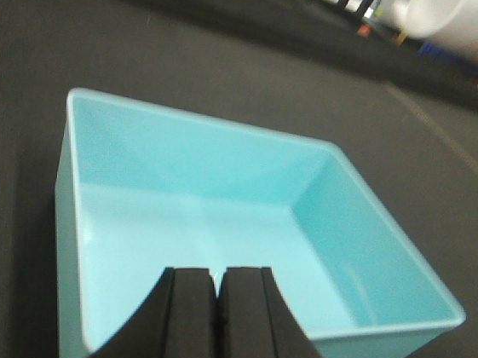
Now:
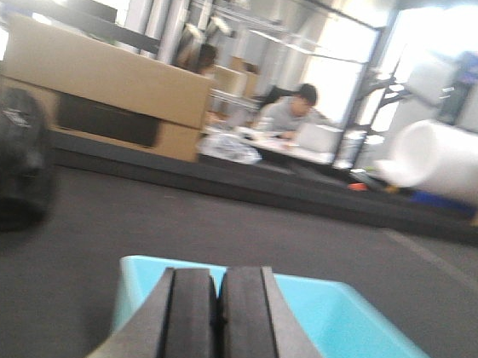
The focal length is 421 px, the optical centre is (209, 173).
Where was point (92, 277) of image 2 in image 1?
[36, 111]
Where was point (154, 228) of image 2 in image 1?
[123, 57]
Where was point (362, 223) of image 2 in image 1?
[362, 75]
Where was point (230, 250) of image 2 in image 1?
[211, 93]
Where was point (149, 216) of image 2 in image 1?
[118, 42]
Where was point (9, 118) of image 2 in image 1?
out of view
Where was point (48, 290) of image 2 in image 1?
out of view
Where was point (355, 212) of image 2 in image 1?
[358, 62]
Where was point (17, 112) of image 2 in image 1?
out of view
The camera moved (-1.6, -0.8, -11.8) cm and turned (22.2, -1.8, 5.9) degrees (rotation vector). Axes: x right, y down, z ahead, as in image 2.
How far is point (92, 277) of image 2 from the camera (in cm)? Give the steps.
Match in image 1: (36, 111)
Lens distortion: small
With the camera's turn undone = (36, 111) rotated by (-22.2, 1.8, -5.9) degrees = (50, 294)
Disparity in x = 50 − 92 = -42 px
Pixels from centre = 50 − 209 = -159 px
Depth = (focal length × move right − pixels from centre × move ahead) / disparity = (421 × (-1.6) − (-159) × (-11.8)) / (-42) = (-673.6 − 1876.2) / (-42) = -2549.8 / (-42) = 60.7 cm
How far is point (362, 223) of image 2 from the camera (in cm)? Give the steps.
Match in image 1: (362, 75)
Lens distortion: small
With the camera's turn undone = (362, 75) rotated by (-22.2, 1.8, -5.9) degrees = (371, 224)
Disparity in x = 371 − 362 = 9 px, too small to triangulate
Depth by eye ≈ 136.3 cm
